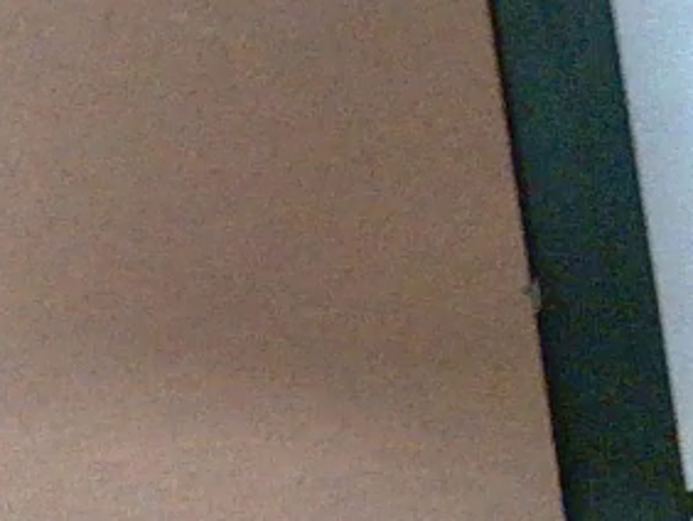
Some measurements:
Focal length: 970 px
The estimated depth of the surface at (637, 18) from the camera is 145 millimetres.
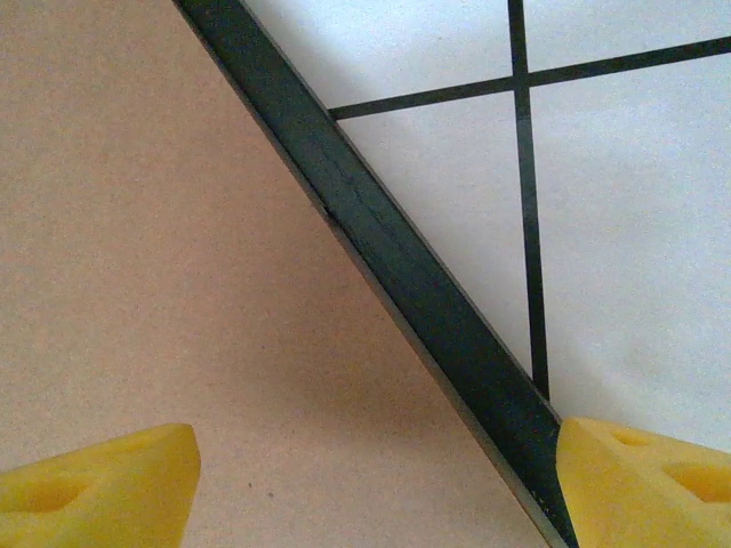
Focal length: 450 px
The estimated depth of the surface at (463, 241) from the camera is 124 millimetres.
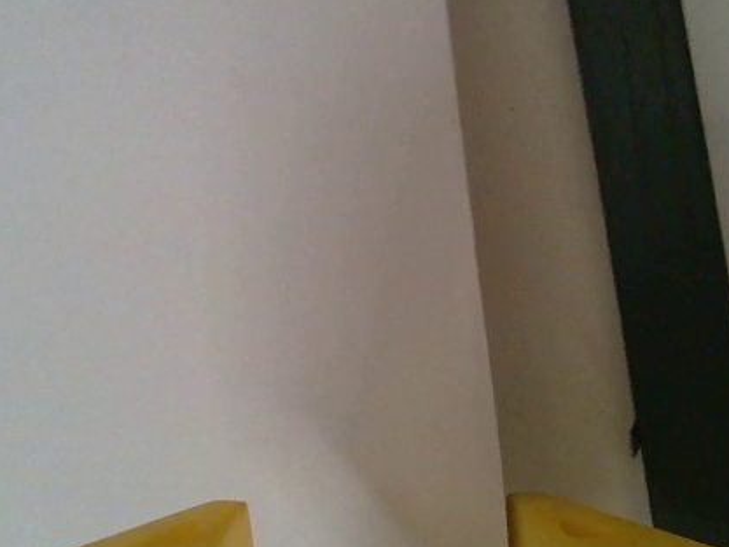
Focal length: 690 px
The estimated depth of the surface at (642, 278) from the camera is 104 millimetres.
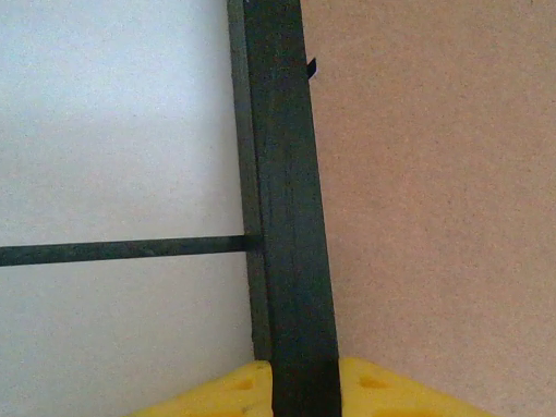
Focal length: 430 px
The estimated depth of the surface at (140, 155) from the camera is 100 millimetres.
